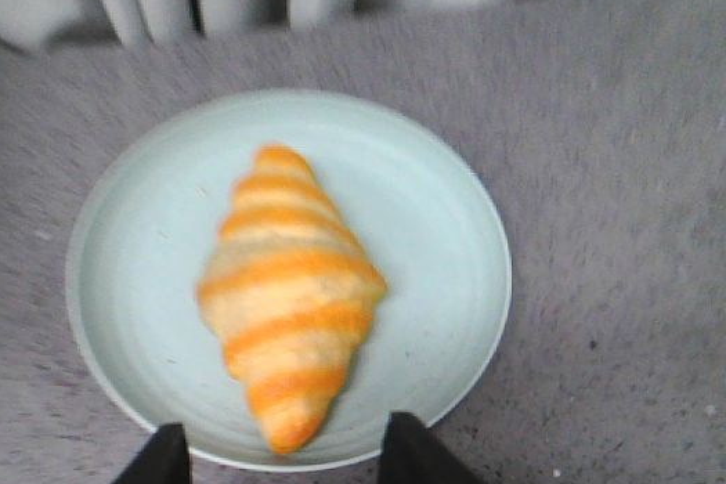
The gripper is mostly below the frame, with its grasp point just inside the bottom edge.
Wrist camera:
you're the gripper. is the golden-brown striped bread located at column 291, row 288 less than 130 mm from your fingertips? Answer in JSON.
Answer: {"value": false}
